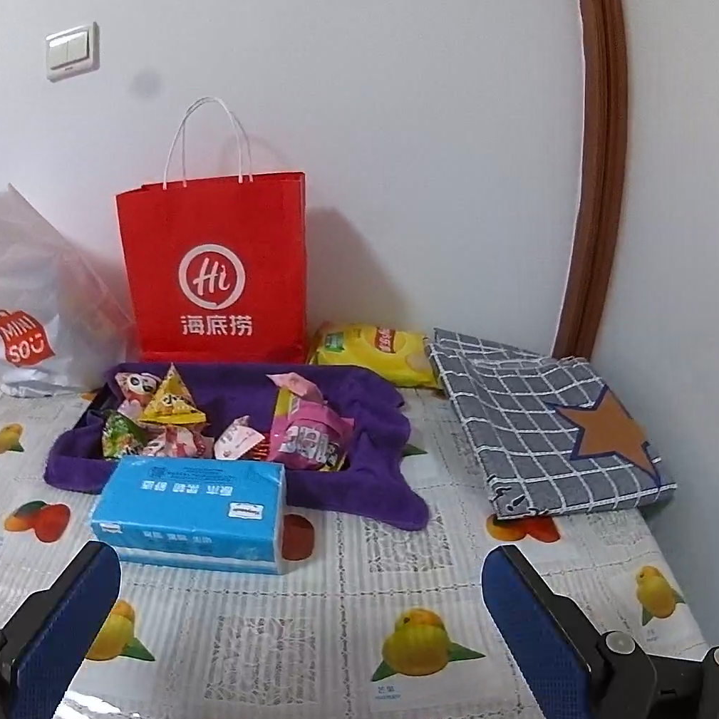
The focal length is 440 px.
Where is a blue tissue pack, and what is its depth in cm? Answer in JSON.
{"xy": [207, 514], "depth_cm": 32.8}
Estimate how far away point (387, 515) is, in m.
0.392
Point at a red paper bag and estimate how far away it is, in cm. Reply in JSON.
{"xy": [211, 251], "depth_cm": 48.6}
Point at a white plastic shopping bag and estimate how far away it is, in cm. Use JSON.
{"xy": [37, 315], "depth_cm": 48.5}
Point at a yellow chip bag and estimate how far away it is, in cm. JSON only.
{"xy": [172, 405], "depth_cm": 45.3}
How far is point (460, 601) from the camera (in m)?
0.319
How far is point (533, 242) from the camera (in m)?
0.584
